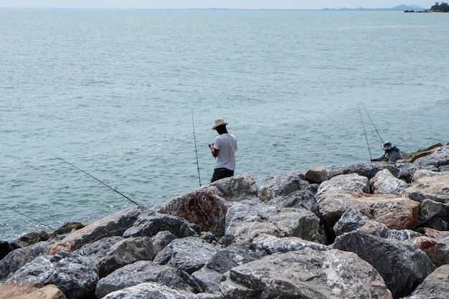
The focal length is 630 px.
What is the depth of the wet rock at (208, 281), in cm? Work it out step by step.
Endpoints: (191, 275), (222, 275)
True span ≈ 25.1 cm
Span in pixels = 222 − 191 = 31 px
Distance from the camera = focal length × true span ÷ span in pixels = 630 × 25.1 ÷ 31 = 510.1 cm
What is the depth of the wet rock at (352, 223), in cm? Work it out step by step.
Endpoints: (335, 235), (360, 211)
True span ≈ 35.3 cm
Span in pixels = √((360 − 335)² + (235 − 211)²) = 35 px
Distance from the camera = focal length × true span ÷ span in pixels = 630 × 35.3 ÷ 35 = 635.4 cm
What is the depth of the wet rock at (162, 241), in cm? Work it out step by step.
Endpoints: (156, 252), (175, 236)
True span ≈ 25.7 cm
Span in pixels = √((175 − 156)² + (252 − 236)²) = 25 px
Distance from the camera = focal length × true span ÷ span in pixels = 630 × 25.7 ÷ 25 = 647.6 cm
